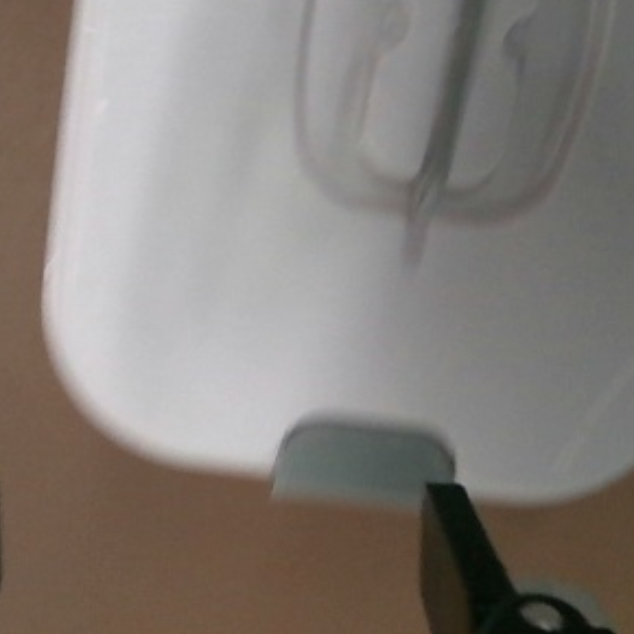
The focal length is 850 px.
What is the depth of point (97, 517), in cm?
40.9
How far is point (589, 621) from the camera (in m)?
0.109
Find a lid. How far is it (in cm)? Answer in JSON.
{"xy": [477, 318], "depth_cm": 29.2}
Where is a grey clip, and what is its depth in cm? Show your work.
Position in the image: (366, 458)
Endpoints: (278, 453), (456, 471)
Apparent size = √((456 - 278)² + (471 - 453)²) = 179 px
Real size ≈ 6.4 cm
Distance = focal length · real size / apparent size = 850 · 6.4 / 179 = 30.4 cm
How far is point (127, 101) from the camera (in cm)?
26.9
